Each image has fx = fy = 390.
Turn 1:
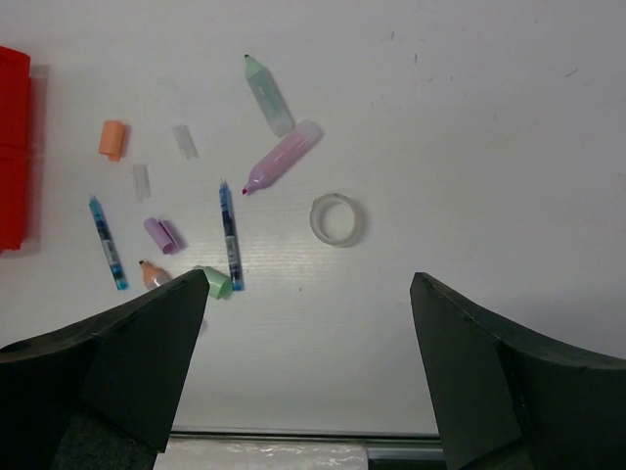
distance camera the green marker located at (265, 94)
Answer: 41.3cm
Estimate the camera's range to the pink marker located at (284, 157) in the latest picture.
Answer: 39.9cm
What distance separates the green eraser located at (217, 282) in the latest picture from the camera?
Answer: 39.3cm
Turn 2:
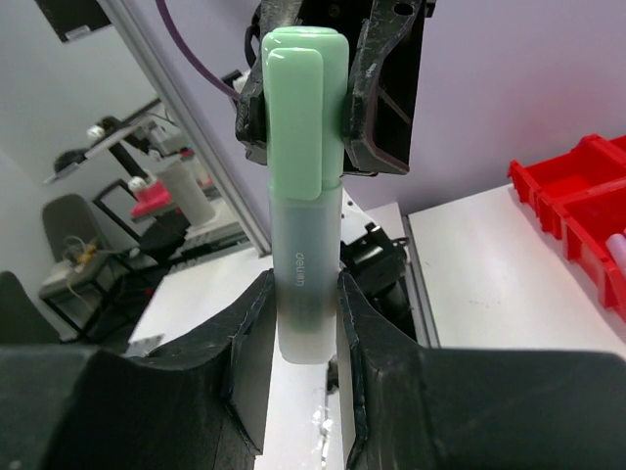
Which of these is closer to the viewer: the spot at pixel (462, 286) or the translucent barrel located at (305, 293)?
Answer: the translucent barrel located at (305, 293)
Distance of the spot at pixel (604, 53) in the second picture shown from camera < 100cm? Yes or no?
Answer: yes
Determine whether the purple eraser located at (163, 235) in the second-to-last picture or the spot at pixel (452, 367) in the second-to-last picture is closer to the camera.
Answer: the spot at pixel (452, 367) in the second-to-last picture
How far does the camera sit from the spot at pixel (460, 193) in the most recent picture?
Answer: 78.3cm
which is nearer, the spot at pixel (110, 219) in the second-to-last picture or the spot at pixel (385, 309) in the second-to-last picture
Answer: the spot at pixel (385, 309) in the second-to-last picture
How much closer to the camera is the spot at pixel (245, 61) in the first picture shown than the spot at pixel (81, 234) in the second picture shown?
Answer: 201.5cm
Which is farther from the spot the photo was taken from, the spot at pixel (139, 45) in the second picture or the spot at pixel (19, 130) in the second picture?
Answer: the spot at pixel (19, 130) in the second picture
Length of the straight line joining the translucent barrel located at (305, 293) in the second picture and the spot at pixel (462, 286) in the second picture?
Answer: 48.9cm
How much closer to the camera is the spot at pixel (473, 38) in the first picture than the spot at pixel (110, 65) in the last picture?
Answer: 151.2cm
